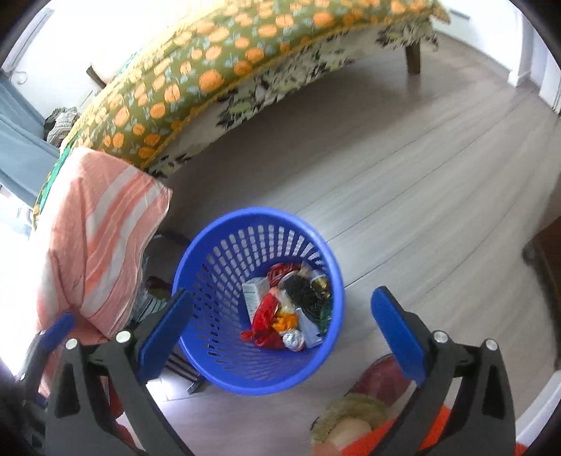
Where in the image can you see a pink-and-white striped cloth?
(94, 239)

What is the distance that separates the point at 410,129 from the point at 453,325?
0.581 metres

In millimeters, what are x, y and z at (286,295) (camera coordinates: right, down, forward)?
(12, 128, 427)

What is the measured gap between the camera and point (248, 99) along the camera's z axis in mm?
515

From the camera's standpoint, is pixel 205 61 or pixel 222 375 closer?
pixel 222 375

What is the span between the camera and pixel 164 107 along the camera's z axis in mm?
366

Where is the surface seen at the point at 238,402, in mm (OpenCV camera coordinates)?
(-116, 476, 457)

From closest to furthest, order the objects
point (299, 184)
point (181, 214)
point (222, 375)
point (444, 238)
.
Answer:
point (222, 375) < point (444, 238) < point (299, 184) < point (181, 214)

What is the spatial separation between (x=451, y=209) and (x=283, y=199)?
0.472 m

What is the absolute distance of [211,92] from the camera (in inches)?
14.79

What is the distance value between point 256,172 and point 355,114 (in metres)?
0.403

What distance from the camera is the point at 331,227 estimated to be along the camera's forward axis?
536mm

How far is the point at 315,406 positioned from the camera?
395mm

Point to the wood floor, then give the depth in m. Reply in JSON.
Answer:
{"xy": [403, 182], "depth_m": 0.502}

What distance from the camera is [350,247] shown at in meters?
0.502

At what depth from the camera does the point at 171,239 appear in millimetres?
713

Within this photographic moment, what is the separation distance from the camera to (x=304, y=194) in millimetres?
595

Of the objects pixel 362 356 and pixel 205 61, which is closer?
pixel 205 61

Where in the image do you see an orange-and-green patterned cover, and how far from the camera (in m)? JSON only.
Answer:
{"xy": [217, 63], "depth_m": 0.337}

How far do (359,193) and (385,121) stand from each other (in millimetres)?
299
